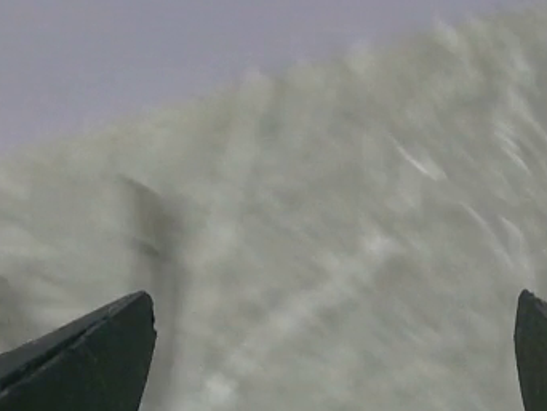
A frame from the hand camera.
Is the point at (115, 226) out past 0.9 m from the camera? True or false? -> false
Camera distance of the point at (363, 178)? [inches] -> about 17.9 in
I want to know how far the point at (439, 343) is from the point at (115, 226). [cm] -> about 27.4 cm
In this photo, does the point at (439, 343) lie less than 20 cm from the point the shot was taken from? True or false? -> false
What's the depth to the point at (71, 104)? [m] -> about 0.579 m
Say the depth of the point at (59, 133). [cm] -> about 60.2 cm
